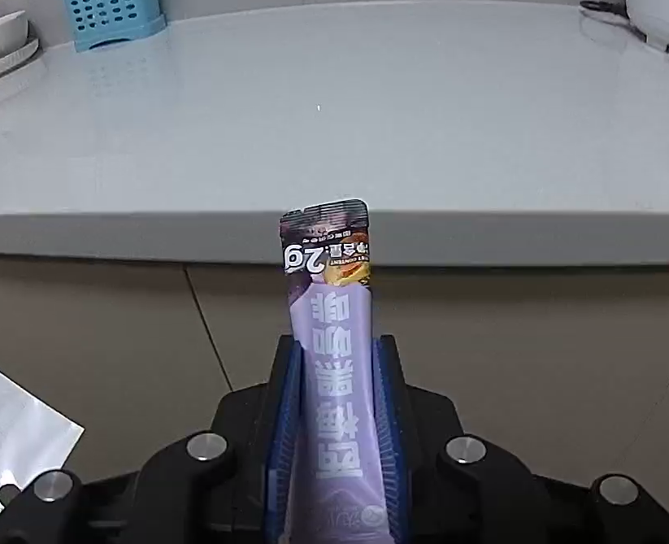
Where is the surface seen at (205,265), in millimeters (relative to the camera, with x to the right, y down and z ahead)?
(-86, -4, 329)

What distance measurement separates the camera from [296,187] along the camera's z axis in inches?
11.28

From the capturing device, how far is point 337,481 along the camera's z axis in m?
0.109

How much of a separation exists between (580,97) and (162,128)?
0.343m

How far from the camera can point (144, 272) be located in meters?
0.343

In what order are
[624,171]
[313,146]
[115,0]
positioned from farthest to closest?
[115,0]
[313,146]
[624,171]

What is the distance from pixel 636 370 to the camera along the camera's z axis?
0.343m

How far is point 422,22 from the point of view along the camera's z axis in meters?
0.559

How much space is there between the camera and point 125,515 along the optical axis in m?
0.070

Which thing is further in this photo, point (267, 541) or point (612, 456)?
point (612, 456)

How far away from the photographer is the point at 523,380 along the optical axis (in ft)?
1.193

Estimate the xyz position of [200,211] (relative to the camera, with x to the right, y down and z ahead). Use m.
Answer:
(-0.077, -0.034, 0.280)

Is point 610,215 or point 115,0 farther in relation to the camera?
point 115,0

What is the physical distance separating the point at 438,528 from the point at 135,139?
0.378m

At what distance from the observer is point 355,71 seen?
42.9 cm

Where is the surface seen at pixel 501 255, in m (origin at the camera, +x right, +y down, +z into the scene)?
(0.093, -0.008, 0.271)

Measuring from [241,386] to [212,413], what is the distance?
0.069 meters

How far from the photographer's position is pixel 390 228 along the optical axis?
0.883ft

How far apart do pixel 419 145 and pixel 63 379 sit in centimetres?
43.6

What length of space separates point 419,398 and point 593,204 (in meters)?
0.205

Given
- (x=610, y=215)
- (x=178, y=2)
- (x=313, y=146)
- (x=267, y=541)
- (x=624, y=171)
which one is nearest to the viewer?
(x=267, y=541)

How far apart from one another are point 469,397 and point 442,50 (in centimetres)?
33.5

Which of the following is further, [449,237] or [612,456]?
[612,456]
